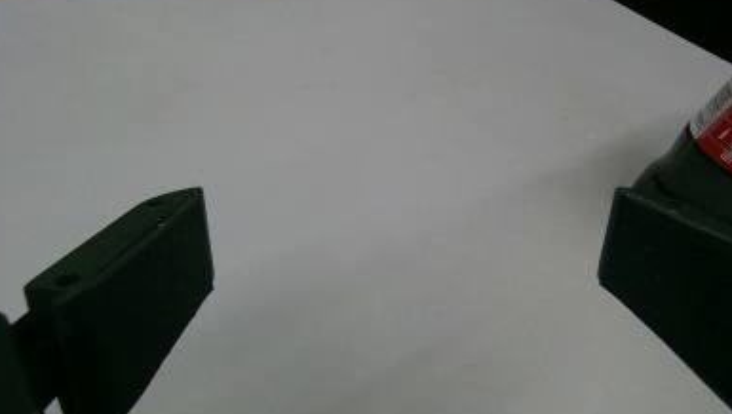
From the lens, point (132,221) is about seventy-nine millimetres away.
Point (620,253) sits eighty-six millimetres from the camera.
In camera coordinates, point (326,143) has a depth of two hundred forty-two millimetres.
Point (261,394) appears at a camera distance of one hundred fifty-six millimetres.
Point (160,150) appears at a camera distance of two hundred nineteen millimetres.
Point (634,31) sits four hundred nine millimetres from the camera.
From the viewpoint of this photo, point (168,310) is seventy-nine millimetres away.
